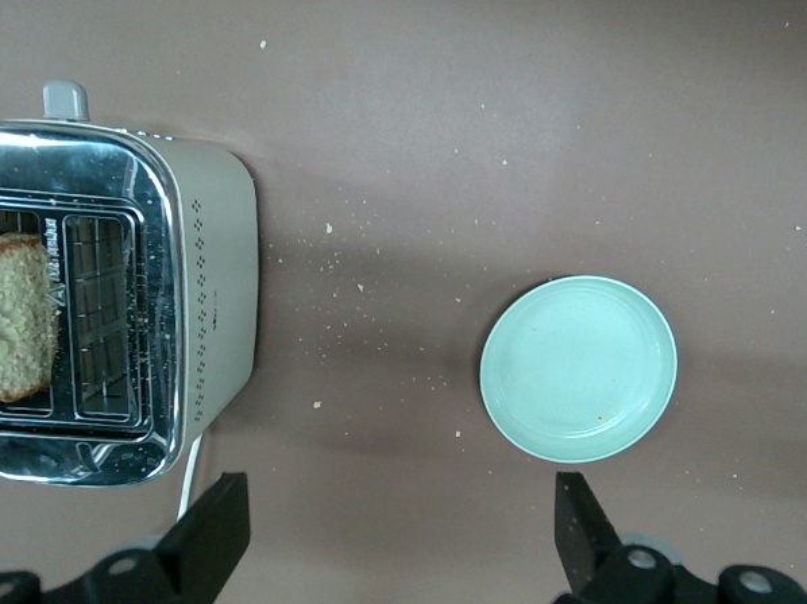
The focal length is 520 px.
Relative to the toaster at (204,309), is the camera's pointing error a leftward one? no
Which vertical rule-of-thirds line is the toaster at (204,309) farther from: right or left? right
